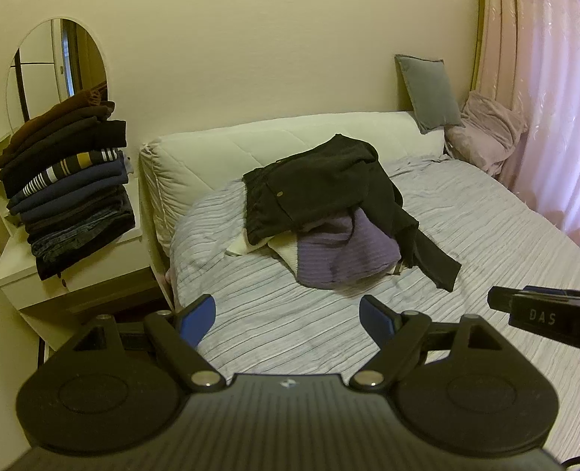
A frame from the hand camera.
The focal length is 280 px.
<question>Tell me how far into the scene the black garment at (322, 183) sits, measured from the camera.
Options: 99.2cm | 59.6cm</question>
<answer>59.6cm</answer>
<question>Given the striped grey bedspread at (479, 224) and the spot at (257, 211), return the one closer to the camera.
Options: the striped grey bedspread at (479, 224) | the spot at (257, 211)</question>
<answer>the spot at (257, 211)</answer>
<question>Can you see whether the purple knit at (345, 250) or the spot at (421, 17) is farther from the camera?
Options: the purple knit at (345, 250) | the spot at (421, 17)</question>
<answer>the spot at (421, 17)</answer>
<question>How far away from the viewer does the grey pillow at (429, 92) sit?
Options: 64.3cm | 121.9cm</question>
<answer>121.9cm</answer>
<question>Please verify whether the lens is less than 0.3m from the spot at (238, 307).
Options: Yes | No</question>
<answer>No</answer>
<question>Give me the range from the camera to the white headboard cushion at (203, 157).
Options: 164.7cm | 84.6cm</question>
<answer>84.6cm</answer>
